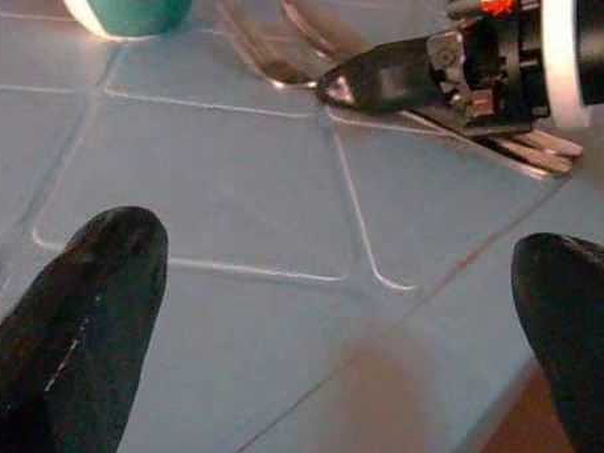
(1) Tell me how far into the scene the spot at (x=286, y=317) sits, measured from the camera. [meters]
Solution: 0.15
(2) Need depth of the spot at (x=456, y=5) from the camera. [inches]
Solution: 8
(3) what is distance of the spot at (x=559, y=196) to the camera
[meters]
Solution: 0.21
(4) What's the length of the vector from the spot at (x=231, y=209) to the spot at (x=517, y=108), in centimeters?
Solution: 11
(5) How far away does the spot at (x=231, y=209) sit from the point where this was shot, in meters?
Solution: 0.18
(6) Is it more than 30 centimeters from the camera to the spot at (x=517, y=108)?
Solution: Nope
